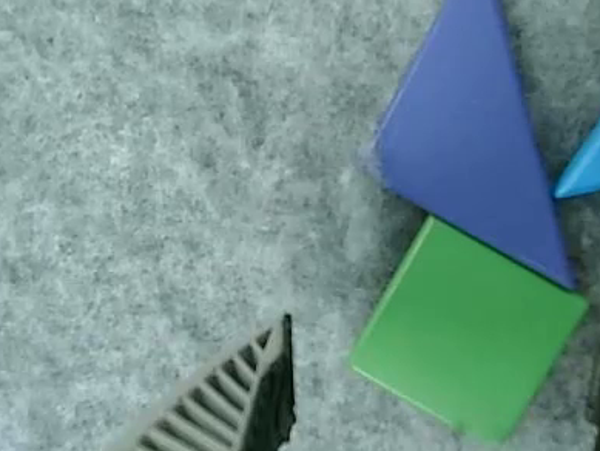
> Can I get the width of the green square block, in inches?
1.4in
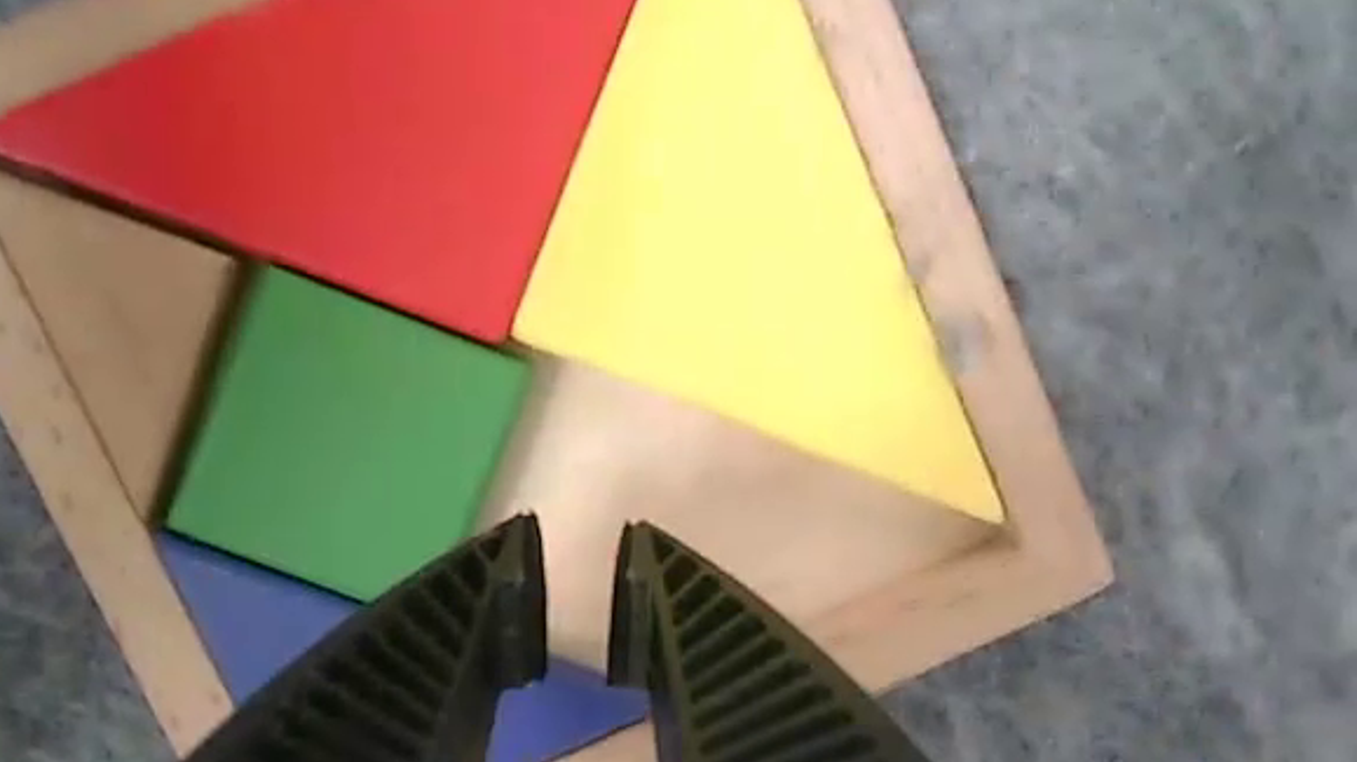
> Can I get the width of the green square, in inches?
1.4in
